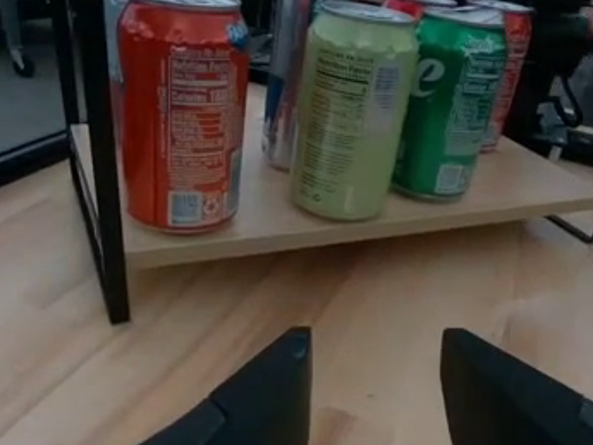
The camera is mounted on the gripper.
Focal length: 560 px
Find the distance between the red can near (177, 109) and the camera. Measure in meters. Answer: Approximately 0.277 meters.
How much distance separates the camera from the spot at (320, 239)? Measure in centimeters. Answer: The camera is 34.7 centimeters from the spot at (320, 239).
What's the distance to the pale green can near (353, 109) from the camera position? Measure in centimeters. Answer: Looks like 31.5 centimeters.
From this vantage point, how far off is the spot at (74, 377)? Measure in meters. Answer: Roughly 0.278 meters from the viewpoint.
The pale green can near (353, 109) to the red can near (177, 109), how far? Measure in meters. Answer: They're about 0.097 meters apart.
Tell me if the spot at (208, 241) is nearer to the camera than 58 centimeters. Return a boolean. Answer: true
